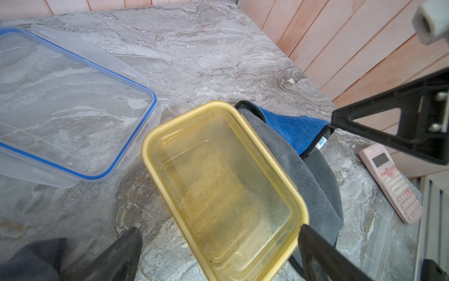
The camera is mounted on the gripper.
Query: If the gripper sweeps from the far right of the camera view to the far left, does it pass the blue-rimmed lid after or before passing its current position?
Result: after
Query: Suppose two copies of the blue-rimmed lid slid sideways at the same speed in opposite directions. Which way, right or left, is the one that exits the photo first going?
Result: left
